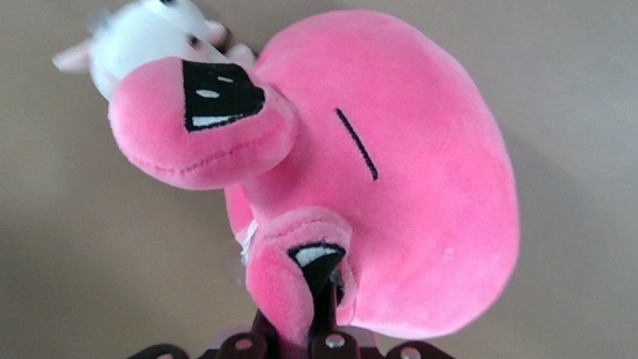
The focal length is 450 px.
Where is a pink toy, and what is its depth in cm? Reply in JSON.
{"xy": [356, 145], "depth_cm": 17.0}
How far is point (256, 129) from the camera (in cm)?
15.0
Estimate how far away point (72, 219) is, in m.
0.634
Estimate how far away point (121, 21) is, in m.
0.387
